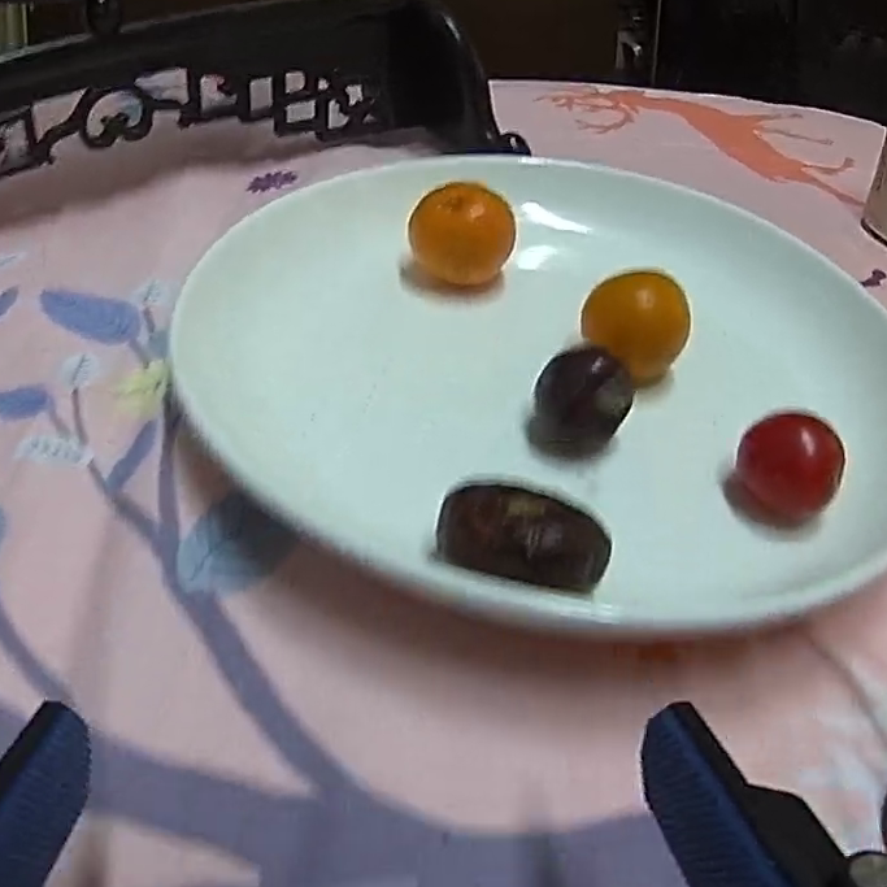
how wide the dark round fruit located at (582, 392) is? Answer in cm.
3.0cm
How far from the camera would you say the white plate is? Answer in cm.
25.5cm
